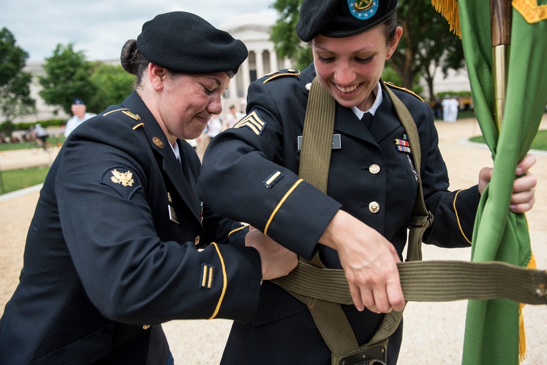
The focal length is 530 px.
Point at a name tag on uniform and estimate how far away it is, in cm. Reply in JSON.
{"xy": [334, 141], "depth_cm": 101.6}
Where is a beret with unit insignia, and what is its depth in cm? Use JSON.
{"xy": [190, 44], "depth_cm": 108.7}
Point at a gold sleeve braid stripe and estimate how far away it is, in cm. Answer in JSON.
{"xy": [223, 283], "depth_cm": 91.4}
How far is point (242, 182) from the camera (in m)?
0.900
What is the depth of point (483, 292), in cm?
89.1
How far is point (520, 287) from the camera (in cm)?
87.0
